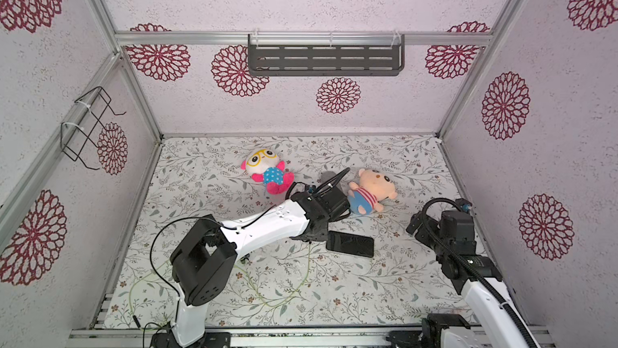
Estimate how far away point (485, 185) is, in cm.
101.9
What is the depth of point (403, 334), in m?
0.774
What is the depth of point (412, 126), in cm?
127.2
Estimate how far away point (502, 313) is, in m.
0.494
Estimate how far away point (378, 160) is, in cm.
115.8
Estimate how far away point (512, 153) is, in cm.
91.2
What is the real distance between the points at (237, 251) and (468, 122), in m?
1.036
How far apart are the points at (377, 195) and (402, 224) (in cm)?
12.8
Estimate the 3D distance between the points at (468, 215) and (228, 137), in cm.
89.5
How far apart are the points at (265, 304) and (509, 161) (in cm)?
83.6
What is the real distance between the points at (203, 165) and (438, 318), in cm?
87.5
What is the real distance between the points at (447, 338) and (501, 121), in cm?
68.6
